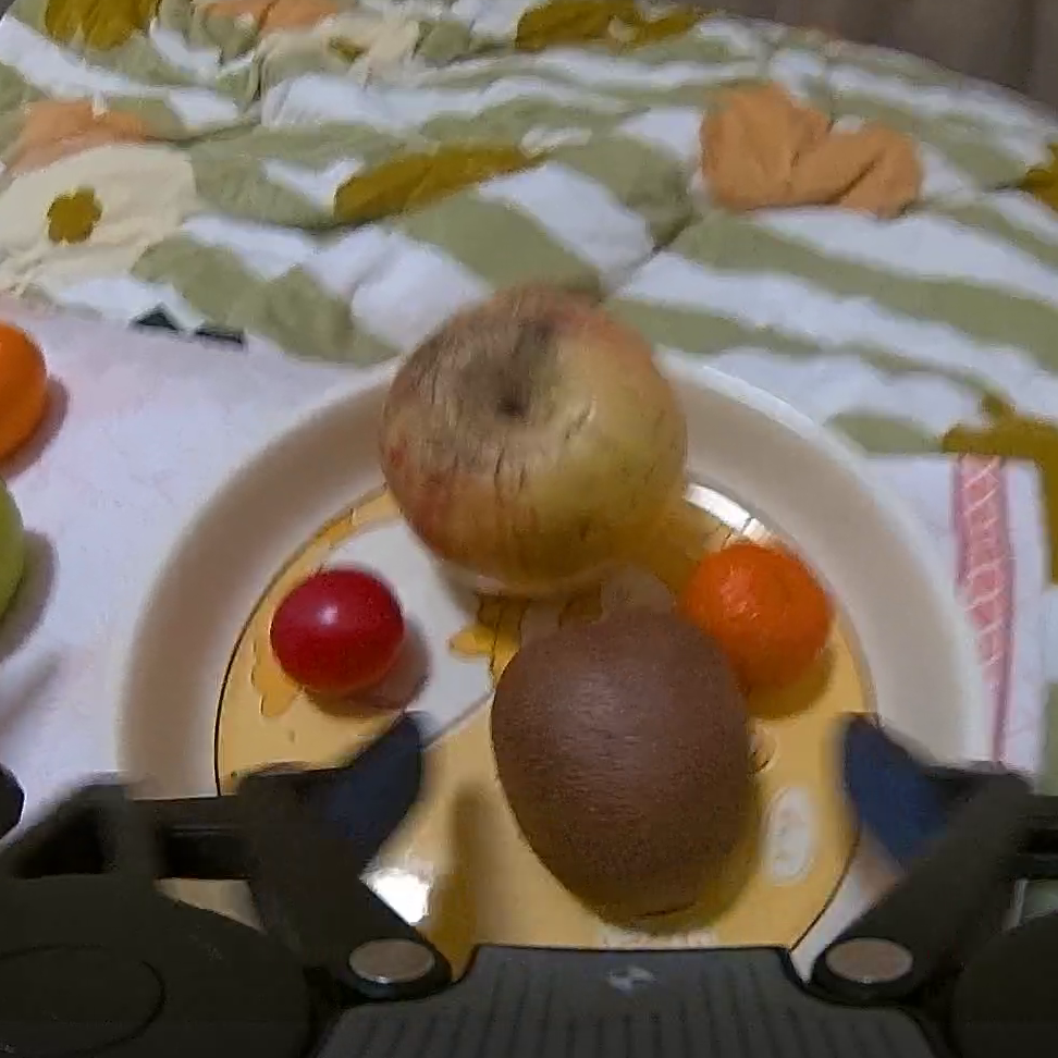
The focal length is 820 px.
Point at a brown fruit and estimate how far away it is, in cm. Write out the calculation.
Pixel: (618, 726)
Opposite edges: (501, 785), (748, 746)
Size in pixels = sqrt((748 - 501)**2 + (785 - 746)**2) = 250 px
True size ~ 4.8 cm
Depth = focal length * true size / size in pixels = 820 * 4.8 / 250 = 15.7 cm
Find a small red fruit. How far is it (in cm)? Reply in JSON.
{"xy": [341, 623], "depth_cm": 17.5}
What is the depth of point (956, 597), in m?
0.182
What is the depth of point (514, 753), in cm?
14.9
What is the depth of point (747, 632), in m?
0.176
